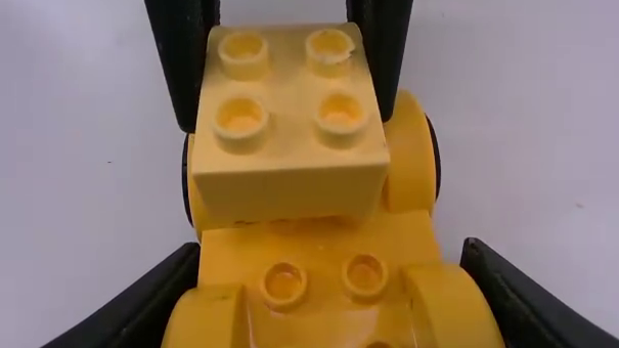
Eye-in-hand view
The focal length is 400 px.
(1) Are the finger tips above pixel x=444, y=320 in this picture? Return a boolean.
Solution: True.
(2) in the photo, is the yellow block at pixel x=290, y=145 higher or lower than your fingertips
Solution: In the photo, the yellow block at pixel x=290, y=145 appears higher than the fingertips.
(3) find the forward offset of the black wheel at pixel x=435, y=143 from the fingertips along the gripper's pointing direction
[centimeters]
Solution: Close to 1.6 centimeters.
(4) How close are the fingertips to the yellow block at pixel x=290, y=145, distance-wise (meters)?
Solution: 0.040 meters in a straight line.
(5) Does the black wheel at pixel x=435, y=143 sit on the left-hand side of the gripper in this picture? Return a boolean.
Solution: false
